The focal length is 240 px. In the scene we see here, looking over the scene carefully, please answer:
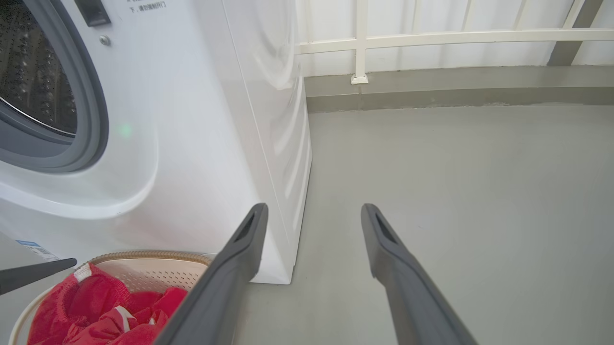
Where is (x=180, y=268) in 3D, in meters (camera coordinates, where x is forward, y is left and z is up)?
(0.421, 0.225, -0.139)

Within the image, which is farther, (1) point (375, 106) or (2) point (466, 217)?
(1) point (375, 106)

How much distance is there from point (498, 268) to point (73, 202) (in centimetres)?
79.8

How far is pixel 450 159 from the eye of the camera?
736 millimetres

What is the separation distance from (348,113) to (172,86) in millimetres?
911

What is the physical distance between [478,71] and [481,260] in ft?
3.238

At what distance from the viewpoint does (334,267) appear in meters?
0.515

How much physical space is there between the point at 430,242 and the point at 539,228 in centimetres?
26.0

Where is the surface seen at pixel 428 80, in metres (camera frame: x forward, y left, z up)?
(1.023, -0.543, 0.491)

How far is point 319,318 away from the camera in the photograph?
0.443 m

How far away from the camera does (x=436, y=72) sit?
1.089 metres

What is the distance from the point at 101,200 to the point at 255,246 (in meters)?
0.410

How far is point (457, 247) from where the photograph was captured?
51.5cm

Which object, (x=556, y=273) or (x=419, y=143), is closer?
(x=556, y=273)

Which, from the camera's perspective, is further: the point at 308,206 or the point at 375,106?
the point at 375,106

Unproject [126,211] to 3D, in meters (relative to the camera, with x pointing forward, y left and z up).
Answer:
(0.344, 0.264, -0.029)

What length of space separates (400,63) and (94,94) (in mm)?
1239

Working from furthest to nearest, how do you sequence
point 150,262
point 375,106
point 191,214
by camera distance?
point 375,106
point 150,262
point 191,214

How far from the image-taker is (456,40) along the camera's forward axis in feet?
3.056

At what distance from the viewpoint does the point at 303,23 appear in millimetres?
1016

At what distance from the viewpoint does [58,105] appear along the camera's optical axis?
0.518m

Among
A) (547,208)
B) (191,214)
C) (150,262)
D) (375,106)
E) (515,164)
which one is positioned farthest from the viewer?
(375,106)

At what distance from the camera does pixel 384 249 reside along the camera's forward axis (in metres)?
0.082
